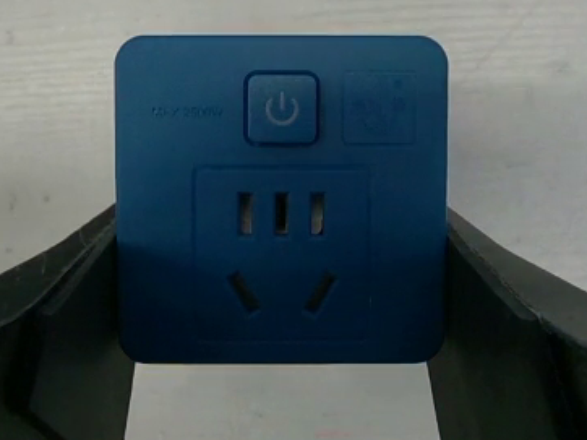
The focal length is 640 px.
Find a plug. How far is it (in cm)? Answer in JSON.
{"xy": [284, 159], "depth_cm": 10.9}
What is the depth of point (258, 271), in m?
0.110
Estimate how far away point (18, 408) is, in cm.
7.6
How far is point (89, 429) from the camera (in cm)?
10.1
